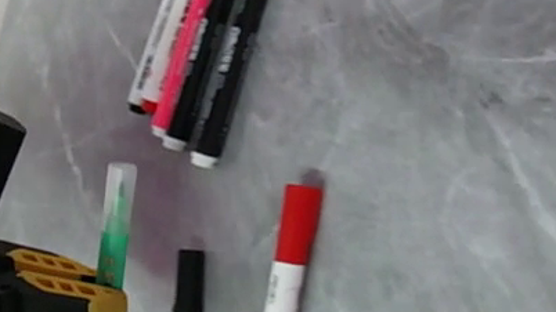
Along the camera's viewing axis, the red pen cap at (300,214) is 0.280 m out.
